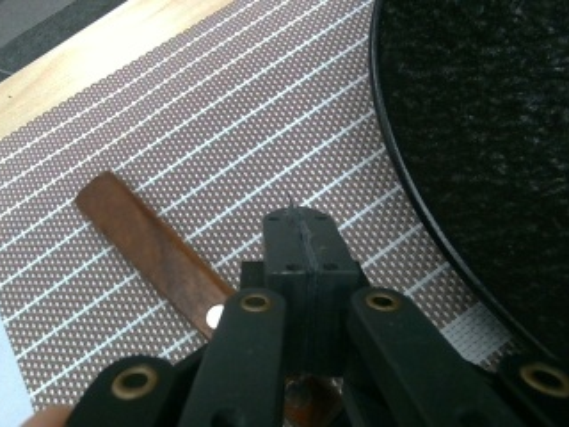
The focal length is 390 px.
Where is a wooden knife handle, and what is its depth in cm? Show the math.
Location: (144, 241)
Endpoints: (139, 269), (175, 232)
Apparent span = √((175 - 139)² + (269 - 232)²) = 52 px
Real span ≈ 1.6 cm
Depth = focal length · real span / apparent span = 390 · 1.6 / 52 = 12.0 cm
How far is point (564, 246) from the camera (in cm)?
9.1
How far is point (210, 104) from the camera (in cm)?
14.5
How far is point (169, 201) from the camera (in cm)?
13.2
